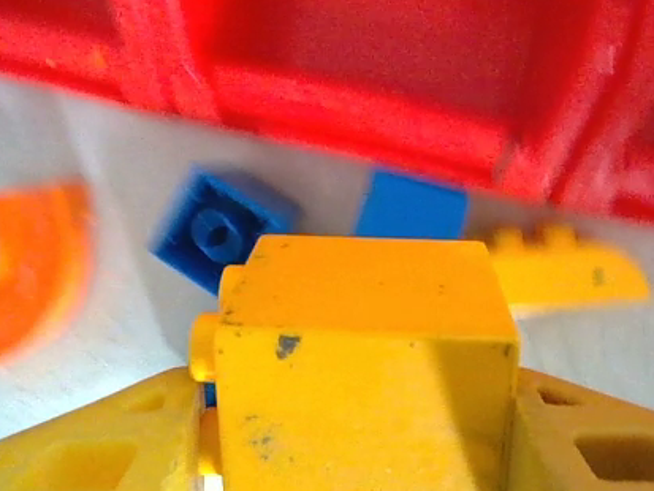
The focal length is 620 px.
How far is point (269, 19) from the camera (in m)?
0.224
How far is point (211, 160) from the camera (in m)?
0.236
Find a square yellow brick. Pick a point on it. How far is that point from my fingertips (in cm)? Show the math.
Where the fingertips would meet: pixel (352, 406), depth: about 9.3 cm
Square yellow brick: pixel (366, 352), depth: about 7.6 cm
Forward = object depth - fingertip depth = 7.6 - 9.3 = -1.7 cm
Right of the fingertips: about 0.1 cm
Down from the fingertips: about -1.3 cm
Straight-line distance = sqrt(forward^2 + right^2 + down^2) = sqrt((-1.7)^2 + 0.1^2 + (-1.3)^2) = 2.1 cm
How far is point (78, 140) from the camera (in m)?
0.244
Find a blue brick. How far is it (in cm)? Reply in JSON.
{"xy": [225, 209], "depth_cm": 19.6}
